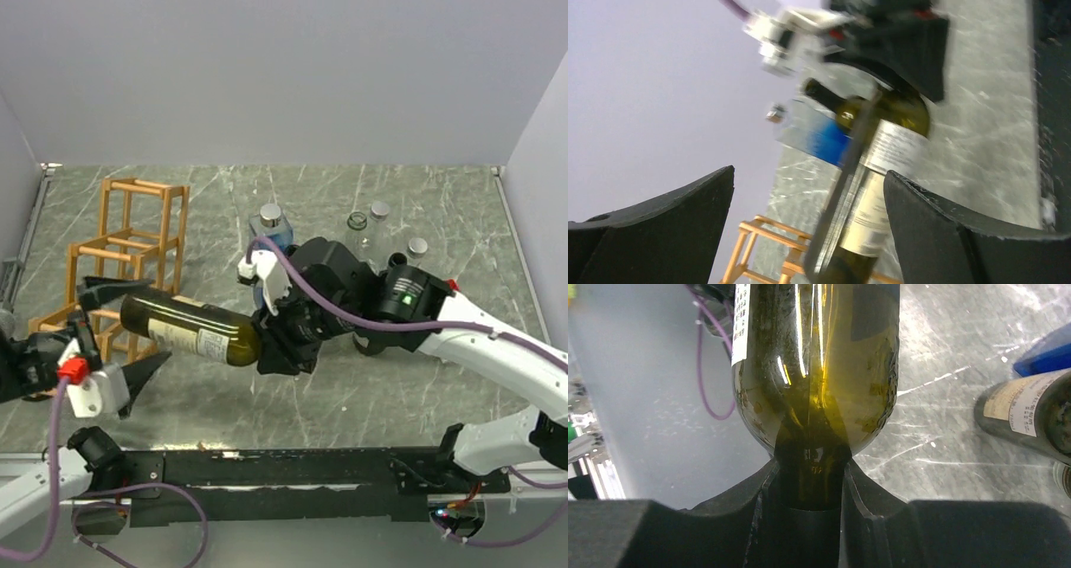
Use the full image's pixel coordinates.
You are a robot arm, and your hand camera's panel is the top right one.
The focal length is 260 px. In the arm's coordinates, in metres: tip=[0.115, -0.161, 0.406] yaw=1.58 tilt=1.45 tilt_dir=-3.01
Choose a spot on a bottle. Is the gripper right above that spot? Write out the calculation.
Bottle: at (876, 195)
Going straight down, the gripper lands at: (987, 245)
Offset right in the picture ≈ -0.017 m
Offset up in the picture ≈ 0.015 m
Picture right, in the arm's axes = (cos(yaw), sin(yaw)) = (cos(1.58), sin(1.58)) = (-0.009, 1.000)
Picture up, in the arm's axes = (-sin(yaw), cos(yaw)) = (-1.000, -0.009)
Move = offset right × picture right + offset up × picture up = -0.017 × (-0.009, 1.000) + 0.015 × (-1.000, -0.009) = (-0.015, -0.017) m
Goal = tip + move = (0.115, -0.161) + (-0.015, -0.017) = (0.100, -0.178) m
Distance to move = √((-0.015)² + (-0.017)²) = 0.023 m
Lined up (within 0.02 m)? 0.023 ≥ 0.02, so no
